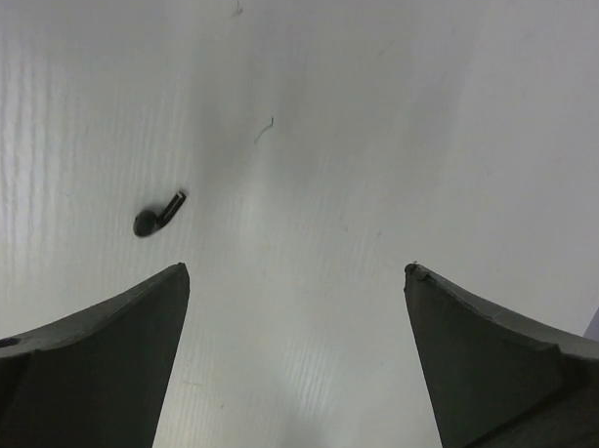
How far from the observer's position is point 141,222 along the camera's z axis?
207mm

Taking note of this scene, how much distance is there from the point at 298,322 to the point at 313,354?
0.04m

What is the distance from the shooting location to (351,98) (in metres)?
0.22

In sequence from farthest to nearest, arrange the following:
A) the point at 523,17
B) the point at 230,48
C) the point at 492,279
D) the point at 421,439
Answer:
the point at 421,439
the point at 492,279
the point at 523,17
the point at 230,48

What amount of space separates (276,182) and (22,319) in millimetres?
161

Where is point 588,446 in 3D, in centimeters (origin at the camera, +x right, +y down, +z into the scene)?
(4.6, 3.6, 6.0)

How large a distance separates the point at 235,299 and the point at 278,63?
144 mm

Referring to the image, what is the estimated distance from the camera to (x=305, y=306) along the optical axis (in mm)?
266

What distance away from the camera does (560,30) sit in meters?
0.24

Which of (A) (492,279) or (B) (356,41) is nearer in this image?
(B) (356,41)

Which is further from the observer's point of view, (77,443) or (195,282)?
(195,282)

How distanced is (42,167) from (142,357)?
132 mm

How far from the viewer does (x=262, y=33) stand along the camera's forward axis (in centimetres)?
19.3

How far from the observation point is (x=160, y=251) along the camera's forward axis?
8.64 inches

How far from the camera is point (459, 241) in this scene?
0.942 feet

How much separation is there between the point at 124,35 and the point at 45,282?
0.446 ft

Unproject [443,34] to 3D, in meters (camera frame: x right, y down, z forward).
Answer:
(0.084, -0.111, 0.222)

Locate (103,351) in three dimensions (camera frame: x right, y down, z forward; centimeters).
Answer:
(-4.4, 2.9, 8.4)

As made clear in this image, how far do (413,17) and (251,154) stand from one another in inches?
4.70

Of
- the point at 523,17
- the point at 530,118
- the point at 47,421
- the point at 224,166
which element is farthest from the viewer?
the point at 530,118

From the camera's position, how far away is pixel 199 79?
0.19 metres

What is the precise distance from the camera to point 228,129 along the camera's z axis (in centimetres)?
20.6
